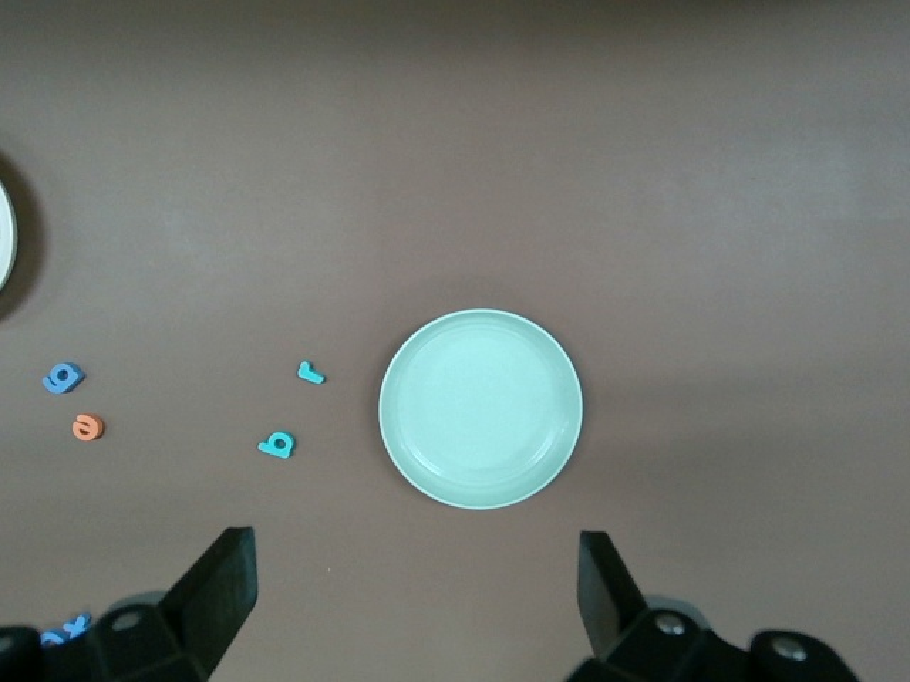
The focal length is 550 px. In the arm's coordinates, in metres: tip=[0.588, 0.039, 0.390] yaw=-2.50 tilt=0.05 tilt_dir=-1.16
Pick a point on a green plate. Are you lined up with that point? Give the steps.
Green plate: at (481, 390)
Where the gripper would land: (439, 377)
Gap right in the picture ≈ 0.041 m
Gap up in the picture ≈ -0.013 m
Picture right, in the arm's axes = (cos(yaw), sin(yaw)) = (cos(-2.50), sin(-2.50)) = (-0.801, -0.598)
Picture up, in the arm's axes = (-sin(yaw), cos(yaw)) = (0.598, -0.801)
Move = gap right × picture right + gap up × picture up = 0.041 × (-0.801, -0.598) + (-0.013) × (0.598, -0.801) = (-0.041, -0.014) m
Target = tip + move = (0.588, 0.039) + (-0.041, -0.014) = (0.547, 0.025) m
Length of the move = √((-0.041)² + (-0.014)²) = 0.043 m
Lined up (within 0.02 m)? 0.043 ≥ 0.02, so no
